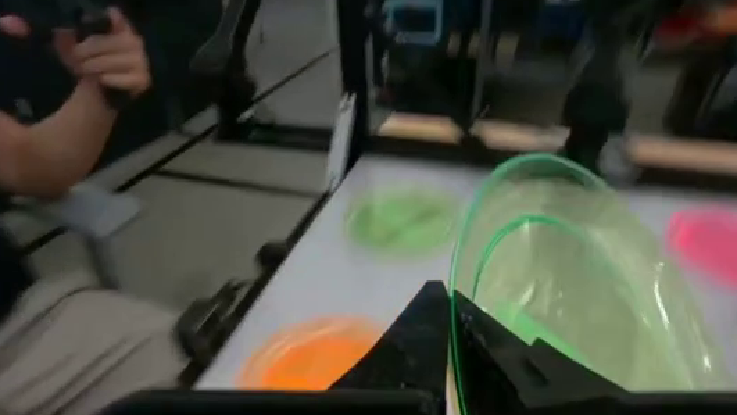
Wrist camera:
> The spot at (281,336) — depth? (in inches) Roughly is fine.
18
> What's the depth of the spot at (734,342) in this frame? (in inches) Roughly is fine.
16
> How far away does the spot at (721,118) sit from the point where this was shot? (in inches) Roughly is fine.
92
